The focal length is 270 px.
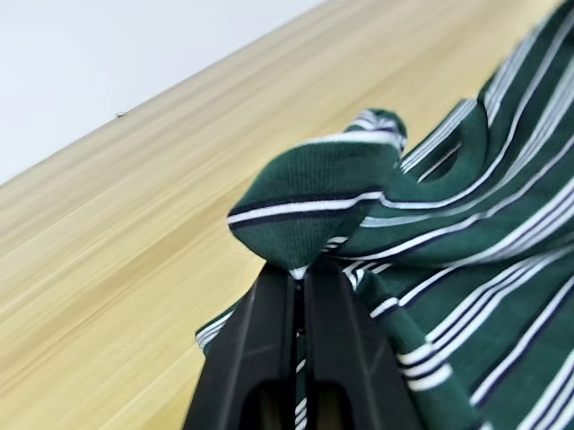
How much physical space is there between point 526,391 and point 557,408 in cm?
1.3

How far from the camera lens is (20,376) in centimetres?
20.8

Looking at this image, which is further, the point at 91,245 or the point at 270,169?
the point at 91,245

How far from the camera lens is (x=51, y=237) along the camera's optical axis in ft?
1.126

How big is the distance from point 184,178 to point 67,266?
6.25 inches

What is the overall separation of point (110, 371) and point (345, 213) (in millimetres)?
209

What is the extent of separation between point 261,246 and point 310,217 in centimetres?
1.7

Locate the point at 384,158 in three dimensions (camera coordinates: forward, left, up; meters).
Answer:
(0.075, -0.025, 0.021)

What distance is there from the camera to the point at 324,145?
73 mm

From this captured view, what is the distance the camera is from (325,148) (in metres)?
0.072

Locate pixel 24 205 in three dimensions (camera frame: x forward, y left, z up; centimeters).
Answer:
(43.7, 43.4, 4.5)

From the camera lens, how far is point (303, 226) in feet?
0.244

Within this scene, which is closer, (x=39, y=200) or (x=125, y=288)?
(x=125, y=288)

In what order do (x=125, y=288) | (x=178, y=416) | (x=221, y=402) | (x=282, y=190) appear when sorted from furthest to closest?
1. (x=125, y=288)
2. (x=178, y=416)
3. (x=282, y=190)
4. (x=221, y=402)

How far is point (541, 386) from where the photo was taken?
12.4 centimetres

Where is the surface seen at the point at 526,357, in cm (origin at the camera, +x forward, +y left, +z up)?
(13.0, -11.3, -6.0)

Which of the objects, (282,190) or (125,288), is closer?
(282,190)

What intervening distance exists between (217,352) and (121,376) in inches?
6.85

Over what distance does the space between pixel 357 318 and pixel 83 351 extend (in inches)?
9.36

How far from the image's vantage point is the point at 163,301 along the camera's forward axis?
0.221m

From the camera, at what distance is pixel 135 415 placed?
6.49 inches

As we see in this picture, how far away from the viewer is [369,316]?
0.064 m

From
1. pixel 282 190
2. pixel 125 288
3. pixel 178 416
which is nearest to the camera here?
pixel 282 190
